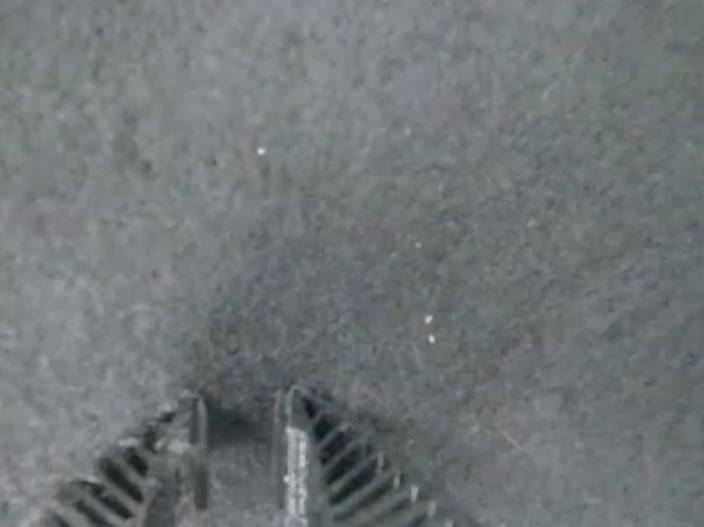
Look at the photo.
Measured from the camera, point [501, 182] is 115 mm away.
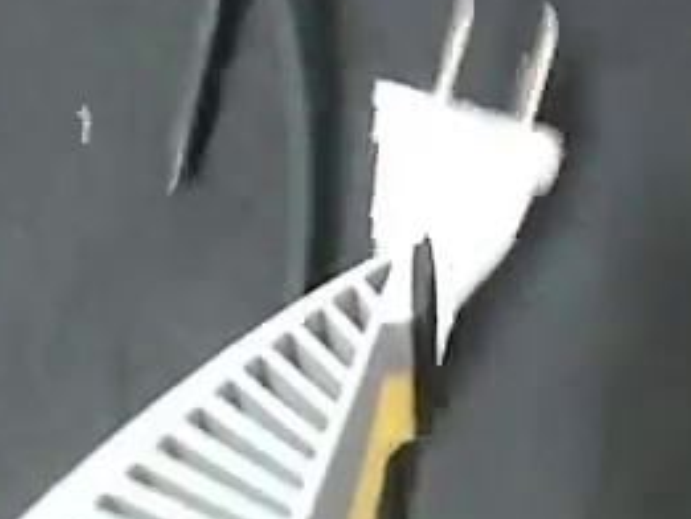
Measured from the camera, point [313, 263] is 172 mm away.
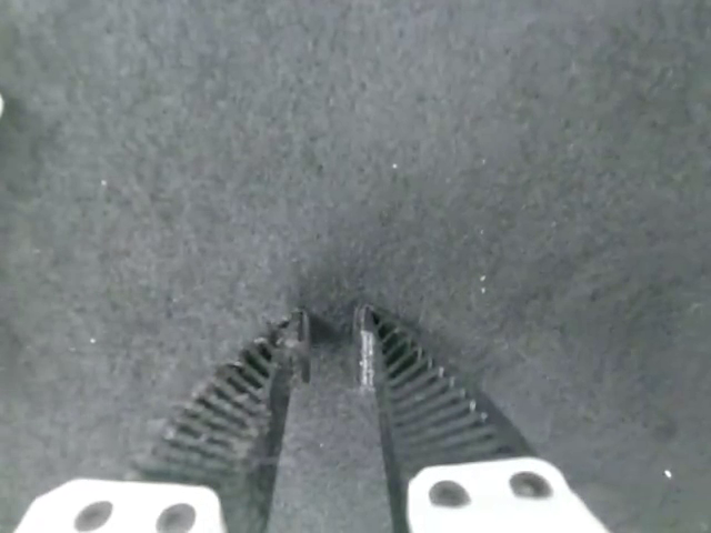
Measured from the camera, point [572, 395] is 130 mm away.
